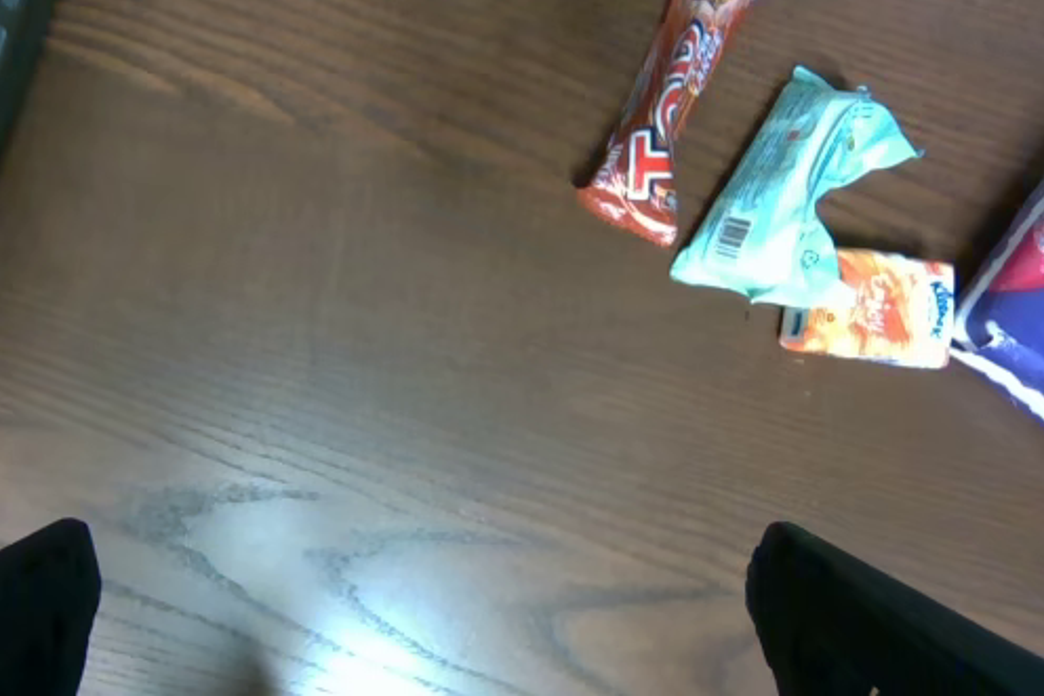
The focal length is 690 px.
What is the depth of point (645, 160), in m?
0.328
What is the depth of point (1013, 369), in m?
0.331
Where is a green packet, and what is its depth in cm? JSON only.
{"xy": [760, 253], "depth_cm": 33.2}
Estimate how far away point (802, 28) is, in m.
0.363
